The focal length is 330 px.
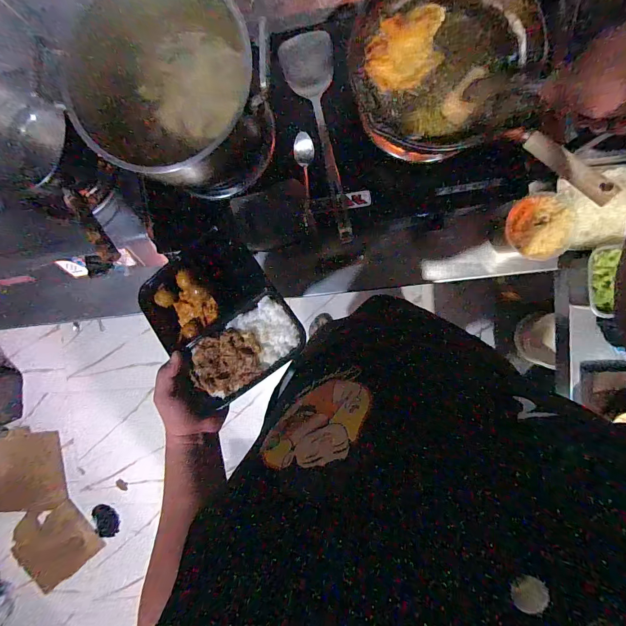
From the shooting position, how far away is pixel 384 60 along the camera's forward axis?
1.772ft

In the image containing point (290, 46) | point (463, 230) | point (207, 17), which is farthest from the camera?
point (463, 230)

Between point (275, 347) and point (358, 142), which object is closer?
point (275, 347)

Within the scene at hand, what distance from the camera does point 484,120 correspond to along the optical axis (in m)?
0.529

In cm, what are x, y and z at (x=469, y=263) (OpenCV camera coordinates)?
(33.0, -10.4, 70.0)

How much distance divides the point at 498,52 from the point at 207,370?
660 mm

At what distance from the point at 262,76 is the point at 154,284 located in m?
0.413

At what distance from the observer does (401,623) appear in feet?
1.082

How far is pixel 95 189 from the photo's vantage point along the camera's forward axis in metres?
0.641

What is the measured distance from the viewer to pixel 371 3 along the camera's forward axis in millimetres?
526

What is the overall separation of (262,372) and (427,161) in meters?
0.495

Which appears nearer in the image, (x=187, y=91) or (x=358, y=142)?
(x=187, y=91)

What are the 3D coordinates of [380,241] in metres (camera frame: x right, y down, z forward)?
(0.141, -0.150, 0.696)

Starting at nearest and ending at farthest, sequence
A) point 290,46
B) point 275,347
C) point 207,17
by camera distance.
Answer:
1. point 275,347
2. point 207,17
3. point 290,46

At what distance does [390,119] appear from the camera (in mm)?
560

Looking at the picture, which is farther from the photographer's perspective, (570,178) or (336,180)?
(336,180)

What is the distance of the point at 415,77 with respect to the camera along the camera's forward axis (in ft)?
1.782

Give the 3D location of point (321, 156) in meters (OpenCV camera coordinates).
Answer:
(0.017, -0.296, 0.627)

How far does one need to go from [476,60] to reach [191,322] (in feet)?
1.991

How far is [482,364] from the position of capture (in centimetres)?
56.4

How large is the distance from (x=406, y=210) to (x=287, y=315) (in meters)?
0.377

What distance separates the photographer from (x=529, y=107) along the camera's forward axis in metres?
0.502

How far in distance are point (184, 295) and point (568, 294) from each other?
73.6 cm
